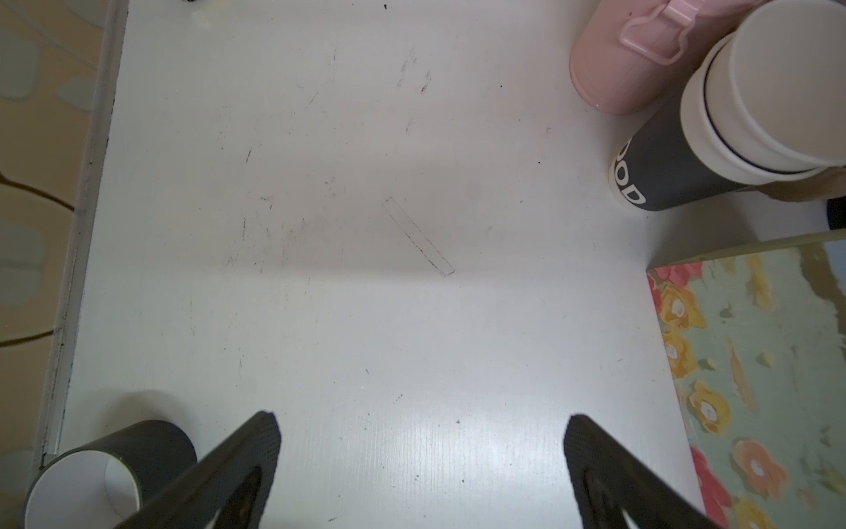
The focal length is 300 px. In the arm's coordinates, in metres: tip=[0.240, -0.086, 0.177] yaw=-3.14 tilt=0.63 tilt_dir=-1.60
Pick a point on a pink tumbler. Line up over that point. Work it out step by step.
Pink tumbler: at (644, 41)
Where the gripper would land: (417, 358)
Error right in the picture ≈ 0.166 m
Error up in the picture ≈ 0.219 m
Picture right, in the arm's axes = (cos(yaw), sin(yaw)) = (cos(-3.14), sin(-3.14)) = (-1.000, -0.002)
Picture up, in the arm's axes = (-sin(yaw), cos(yaw)) = (0.002, -1.000)
Move = error right × picture right + error up × picture up = 0.166 × (-1.000, -0.002) + 0.219 × (0.002, -1.000) = (-0.166, -0.219) m
New position = tip + move = (0.240, -0.086) + (-0.166, -0.219) = (0.074, -0.305) m
Length of the move = √((-0.166)² + (-0.219)²) = 0.275 m
Already lined up (within 0.02 m)? 0.275 ≥ 0.02, so no
